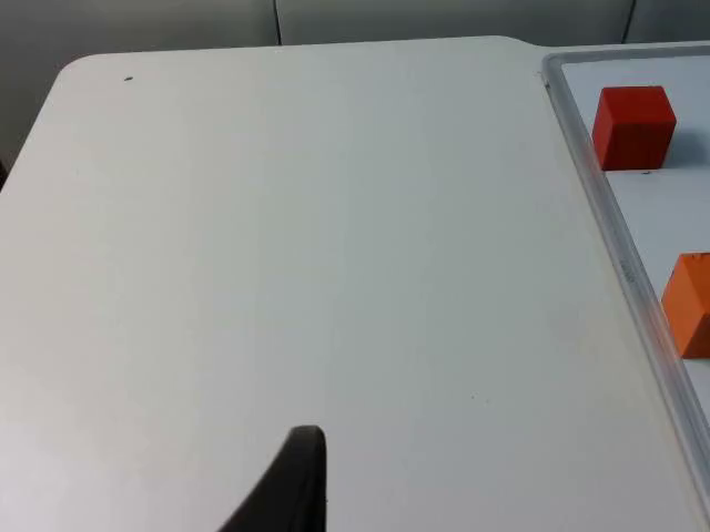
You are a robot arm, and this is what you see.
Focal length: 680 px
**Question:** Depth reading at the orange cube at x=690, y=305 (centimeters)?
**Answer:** about 42.9 cm

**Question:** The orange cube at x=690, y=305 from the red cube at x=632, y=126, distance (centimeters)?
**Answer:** about 18.0 cm

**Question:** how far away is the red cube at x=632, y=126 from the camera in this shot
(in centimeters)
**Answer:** about 54.5 cm

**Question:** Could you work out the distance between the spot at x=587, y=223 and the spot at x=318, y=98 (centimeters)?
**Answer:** about 29.1 cm

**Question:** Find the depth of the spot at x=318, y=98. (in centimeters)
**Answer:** about 67.7 cm

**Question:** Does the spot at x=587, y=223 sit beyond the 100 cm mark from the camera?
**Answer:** no

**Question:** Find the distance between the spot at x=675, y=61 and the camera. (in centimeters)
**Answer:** about 68.1 cm

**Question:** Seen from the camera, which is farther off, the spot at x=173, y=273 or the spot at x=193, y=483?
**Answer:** the spot at x=173, y=273

